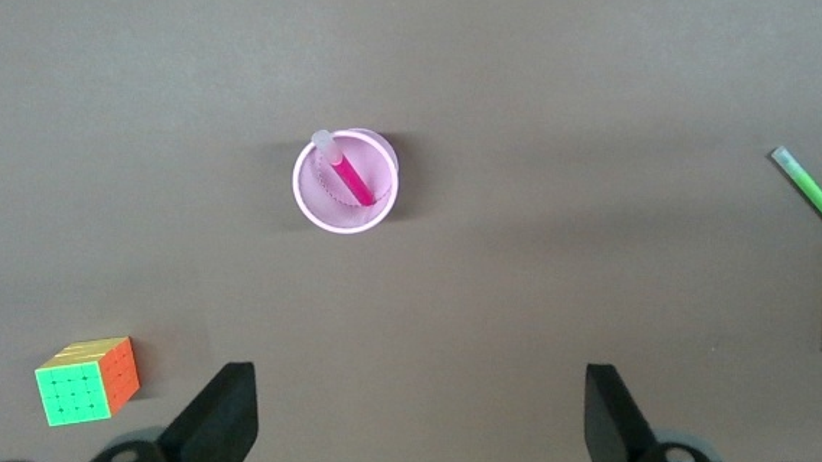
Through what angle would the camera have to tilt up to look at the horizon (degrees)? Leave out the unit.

77

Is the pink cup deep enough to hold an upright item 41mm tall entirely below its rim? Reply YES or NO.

YES.

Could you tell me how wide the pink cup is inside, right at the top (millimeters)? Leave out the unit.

84

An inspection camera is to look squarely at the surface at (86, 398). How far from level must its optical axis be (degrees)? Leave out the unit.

89

